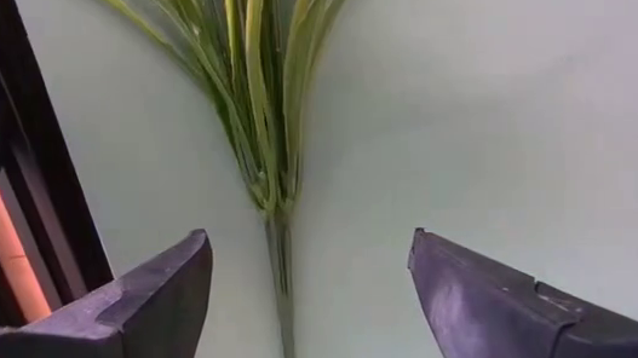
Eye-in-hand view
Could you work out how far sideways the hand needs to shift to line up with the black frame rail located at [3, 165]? left 11.1 cm
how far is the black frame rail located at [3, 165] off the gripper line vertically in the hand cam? up 1.2 cm
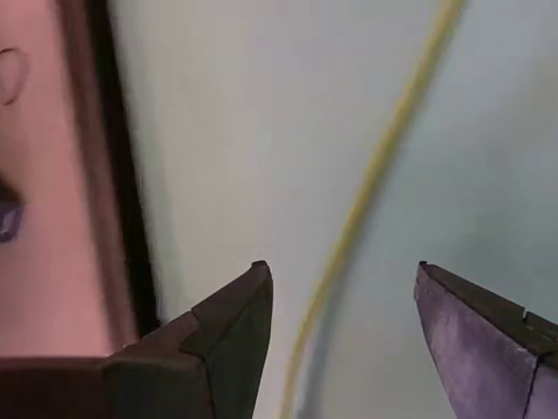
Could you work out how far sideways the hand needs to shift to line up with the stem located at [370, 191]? right 0.9 cm
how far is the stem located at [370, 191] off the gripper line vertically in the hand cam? up 2.0 cm
